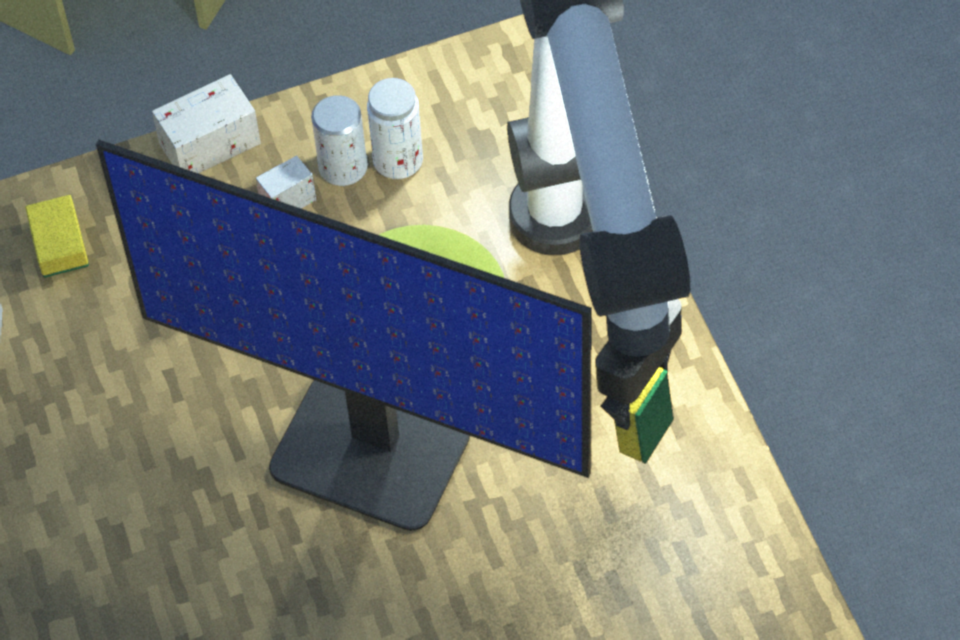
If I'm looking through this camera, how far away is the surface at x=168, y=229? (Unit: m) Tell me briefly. Estimated at 3.0 meters.
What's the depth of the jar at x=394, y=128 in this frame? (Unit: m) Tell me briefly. Looks like 3.4 meters.
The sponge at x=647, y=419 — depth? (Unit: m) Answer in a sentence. It's 3.1 meters away.
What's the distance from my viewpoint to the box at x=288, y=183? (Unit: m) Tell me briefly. Close to 3.5 meters.
